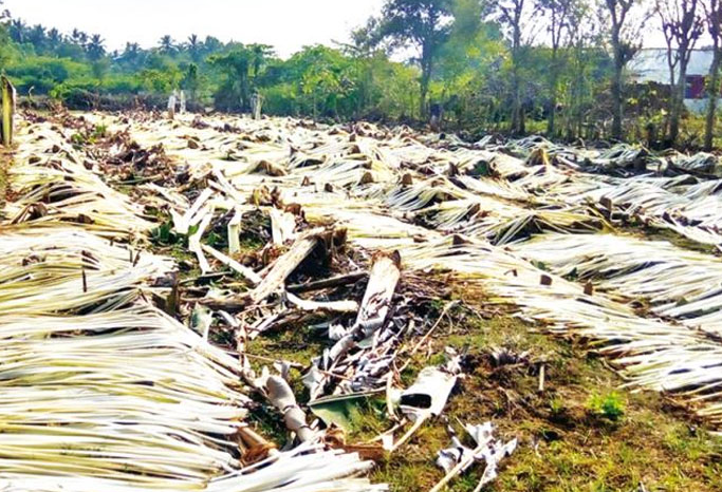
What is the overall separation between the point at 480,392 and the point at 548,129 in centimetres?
2107

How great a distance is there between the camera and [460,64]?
112 ft

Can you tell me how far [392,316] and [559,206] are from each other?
458 cm

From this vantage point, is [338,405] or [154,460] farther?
[338,405]

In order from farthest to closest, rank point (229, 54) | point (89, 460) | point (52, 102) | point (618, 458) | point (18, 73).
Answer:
point (18, 73), point (229, 54), point (52, 102), point (618, 458), point (89, 460)

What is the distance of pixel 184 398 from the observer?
2905 millimetres

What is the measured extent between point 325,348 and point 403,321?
516 millimetres

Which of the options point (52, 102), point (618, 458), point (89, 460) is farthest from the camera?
point (52, 102)

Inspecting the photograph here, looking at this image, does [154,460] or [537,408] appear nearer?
[154,460]

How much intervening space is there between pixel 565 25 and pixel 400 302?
71.1 feet

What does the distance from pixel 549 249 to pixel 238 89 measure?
3408cm

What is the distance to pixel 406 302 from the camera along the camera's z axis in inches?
167

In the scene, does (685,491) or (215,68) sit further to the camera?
(215,68)

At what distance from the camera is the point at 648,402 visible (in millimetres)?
3225

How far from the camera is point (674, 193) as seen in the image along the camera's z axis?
8813 millimetres

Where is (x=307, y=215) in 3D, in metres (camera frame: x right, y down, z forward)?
(-0.56, -0.31, 7.08)

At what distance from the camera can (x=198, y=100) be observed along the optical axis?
3970 cm

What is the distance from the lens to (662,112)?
19.9m

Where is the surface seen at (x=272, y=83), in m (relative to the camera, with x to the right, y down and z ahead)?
(-4.91, -8.97, 38.09)

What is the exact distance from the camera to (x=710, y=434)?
9.61 feet

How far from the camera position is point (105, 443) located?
2.45 m

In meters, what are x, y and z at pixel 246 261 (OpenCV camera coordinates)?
(-0.86, 0.12, 5.19)

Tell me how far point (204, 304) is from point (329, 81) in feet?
94.7
